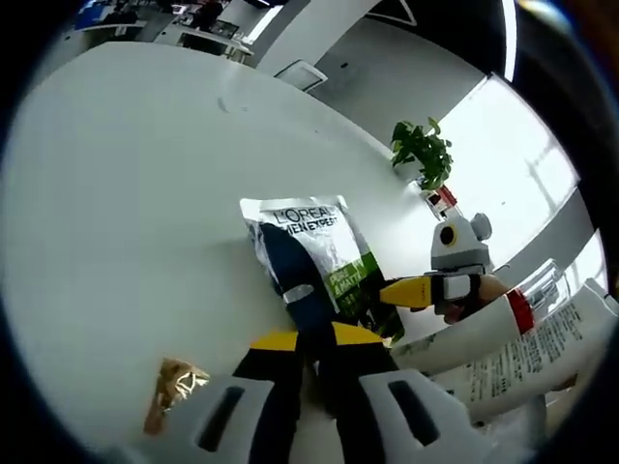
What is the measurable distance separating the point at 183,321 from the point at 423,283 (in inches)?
6.91

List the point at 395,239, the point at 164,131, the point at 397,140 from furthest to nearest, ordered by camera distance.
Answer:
the point at 397,140
the point at 395,239
the point at 164,131

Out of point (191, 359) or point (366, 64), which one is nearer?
point (191, 359)

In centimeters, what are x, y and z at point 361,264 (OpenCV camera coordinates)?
(4.1, 2.8, 17.0)

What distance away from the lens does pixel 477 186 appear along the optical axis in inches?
66.41

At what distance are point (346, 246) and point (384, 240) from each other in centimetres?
15.9

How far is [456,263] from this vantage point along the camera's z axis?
200mm

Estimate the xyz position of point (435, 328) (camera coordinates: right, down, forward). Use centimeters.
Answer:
(18.7, 14.8, 24.6)

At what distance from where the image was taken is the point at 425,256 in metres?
0.401

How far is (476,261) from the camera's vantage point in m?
0.175

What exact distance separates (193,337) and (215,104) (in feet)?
1.014

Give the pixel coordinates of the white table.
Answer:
(116, 213)

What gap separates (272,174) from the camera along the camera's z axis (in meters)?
0.219

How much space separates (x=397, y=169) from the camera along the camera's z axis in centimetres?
86.6

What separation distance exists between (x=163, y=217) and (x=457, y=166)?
8.313 ft

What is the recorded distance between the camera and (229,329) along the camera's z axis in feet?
0.324

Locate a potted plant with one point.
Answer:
[423,152]

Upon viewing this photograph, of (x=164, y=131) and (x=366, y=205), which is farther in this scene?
(x=366, y=205)

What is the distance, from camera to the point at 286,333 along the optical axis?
96 millimetres
